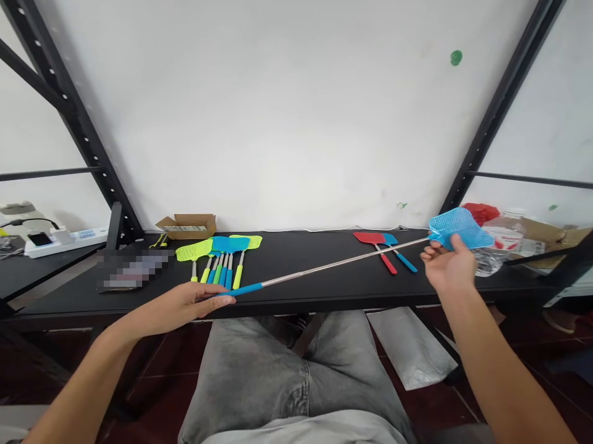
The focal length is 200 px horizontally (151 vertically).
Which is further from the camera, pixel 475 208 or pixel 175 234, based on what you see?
pixel 475 208

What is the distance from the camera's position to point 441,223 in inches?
14.27

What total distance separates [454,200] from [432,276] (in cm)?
57.9

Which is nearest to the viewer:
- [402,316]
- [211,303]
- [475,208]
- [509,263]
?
[211,303]

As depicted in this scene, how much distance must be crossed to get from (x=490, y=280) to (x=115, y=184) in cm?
118.8

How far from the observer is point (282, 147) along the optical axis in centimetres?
63.5

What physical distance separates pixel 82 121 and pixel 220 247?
542 millimetres

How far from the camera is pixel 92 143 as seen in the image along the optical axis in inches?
21.72

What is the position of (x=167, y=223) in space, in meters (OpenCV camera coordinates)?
(-0.455, 0.005, 0.708)

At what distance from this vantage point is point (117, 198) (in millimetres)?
635

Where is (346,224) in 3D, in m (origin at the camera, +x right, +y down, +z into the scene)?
(0.200, 0.015, 0.775)

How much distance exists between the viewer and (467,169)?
66.8cm

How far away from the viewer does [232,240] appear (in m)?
0.635

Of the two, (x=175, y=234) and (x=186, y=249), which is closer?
(x=186, y=249)

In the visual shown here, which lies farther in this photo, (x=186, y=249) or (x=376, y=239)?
(x=376, y=239)

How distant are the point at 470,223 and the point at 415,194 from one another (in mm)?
415

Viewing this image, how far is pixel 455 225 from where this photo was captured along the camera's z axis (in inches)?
14.30

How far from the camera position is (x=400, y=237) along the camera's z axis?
2.615ft

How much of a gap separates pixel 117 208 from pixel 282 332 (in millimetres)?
855

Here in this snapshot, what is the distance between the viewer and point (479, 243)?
36.7cm

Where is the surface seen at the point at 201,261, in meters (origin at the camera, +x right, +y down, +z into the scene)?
(-0.250, 0.140, 0.526)

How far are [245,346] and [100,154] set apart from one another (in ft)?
2.543

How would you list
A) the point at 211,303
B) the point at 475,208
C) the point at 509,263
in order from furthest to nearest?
1. the point at 475,208
2. the point at 509,263
3. the point at 211,303
